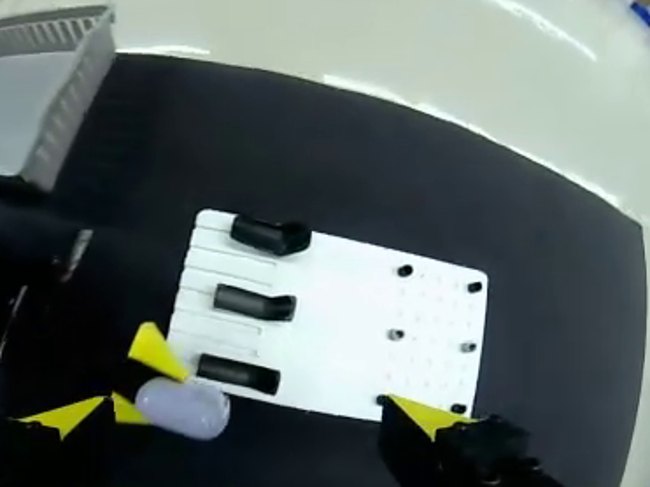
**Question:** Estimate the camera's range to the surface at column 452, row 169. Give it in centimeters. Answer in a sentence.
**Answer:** The depth of the surface at column 452, row 169 is 40 centimeters.

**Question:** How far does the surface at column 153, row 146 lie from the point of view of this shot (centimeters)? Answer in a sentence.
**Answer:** The surface at column 153, row 146 is at a depth of 35 centimeters.

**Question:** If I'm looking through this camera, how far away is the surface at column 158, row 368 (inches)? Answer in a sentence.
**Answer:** Relative to the camera, the surface at column 158, row 368 sits at a depth of 7 inches.

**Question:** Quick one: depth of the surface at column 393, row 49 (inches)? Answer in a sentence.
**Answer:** Measured from the camera, the surface at column 393, row 49 is 18 inches away.

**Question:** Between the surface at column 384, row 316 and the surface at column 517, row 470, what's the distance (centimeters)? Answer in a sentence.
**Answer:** The direct distance between the surface at column 384, row 316 and the surface at column 517, row 470 works out to 27 centimeters.

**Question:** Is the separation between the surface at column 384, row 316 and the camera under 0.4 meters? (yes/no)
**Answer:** Yes

